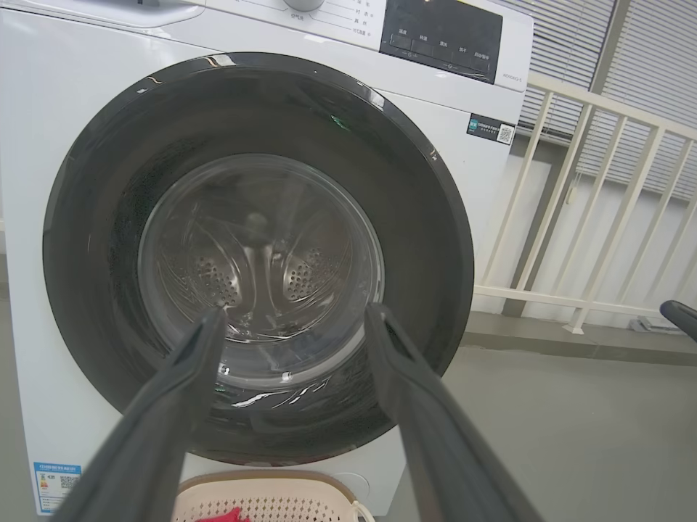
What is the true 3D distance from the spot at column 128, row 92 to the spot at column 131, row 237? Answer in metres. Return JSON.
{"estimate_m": 0.162}
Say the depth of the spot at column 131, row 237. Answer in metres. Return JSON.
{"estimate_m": 0.401}
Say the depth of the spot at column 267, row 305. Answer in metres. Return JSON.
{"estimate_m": 0.510}
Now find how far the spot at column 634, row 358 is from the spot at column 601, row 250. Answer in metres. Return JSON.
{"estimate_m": 0.567}
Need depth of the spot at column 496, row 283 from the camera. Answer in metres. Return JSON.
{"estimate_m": 1.907}
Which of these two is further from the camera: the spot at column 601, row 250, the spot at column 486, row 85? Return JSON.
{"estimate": "spot at column 601, row 250"}
